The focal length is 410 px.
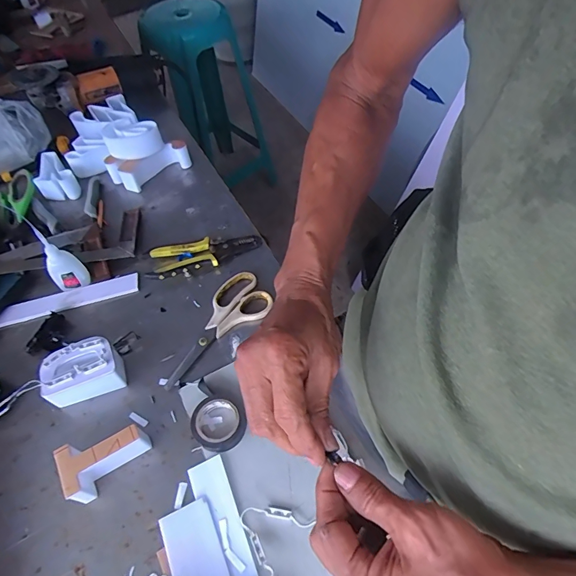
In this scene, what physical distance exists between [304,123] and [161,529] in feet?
6.254

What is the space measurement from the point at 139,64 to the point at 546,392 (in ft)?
3.263

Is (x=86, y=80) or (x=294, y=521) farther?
(x=86, y=80)

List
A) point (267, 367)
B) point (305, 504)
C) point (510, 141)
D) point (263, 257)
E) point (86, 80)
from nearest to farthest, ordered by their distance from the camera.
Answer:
point (510, 141), point (267, 367), point (305, 504), point (263, 257), point (86, 80)

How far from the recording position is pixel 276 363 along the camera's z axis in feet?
0.887

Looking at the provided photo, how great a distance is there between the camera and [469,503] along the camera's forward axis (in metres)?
0.266

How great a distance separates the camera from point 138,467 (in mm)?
453

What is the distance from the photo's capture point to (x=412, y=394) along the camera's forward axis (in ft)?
0.905

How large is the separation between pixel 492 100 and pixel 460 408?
17.4 cm

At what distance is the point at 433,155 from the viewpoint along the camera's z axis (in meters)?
1.113

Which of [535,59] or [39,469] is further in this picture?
[39,469]

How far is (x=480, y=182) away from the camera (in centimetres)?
22.1

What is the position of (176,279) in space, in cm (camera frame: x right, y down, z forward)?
(-16.2, -1.2, 59.1)

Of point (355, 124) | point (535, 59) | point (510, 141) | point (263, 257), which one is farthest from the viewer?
point (263, 257)

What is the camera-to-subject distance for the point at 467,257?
24.3 centimetres

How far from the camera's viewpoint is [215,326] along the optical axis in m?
0.542

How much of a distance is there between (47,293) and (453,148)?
0.571 m

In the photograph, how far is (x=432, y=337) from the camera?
25.6cm

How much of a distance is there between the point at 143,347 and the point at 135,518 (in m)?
0.199

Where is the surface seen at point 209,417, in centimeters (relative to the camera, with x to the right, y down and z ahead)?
(-9.0, 14.9, 47.3)

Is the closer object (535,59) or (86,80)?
(535,59)

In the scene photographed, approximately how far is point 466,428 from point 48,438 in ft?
1.509

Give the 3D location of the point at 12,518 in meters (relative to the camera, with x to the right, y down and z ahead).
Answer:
(-0.289, 0.241, 0.428)
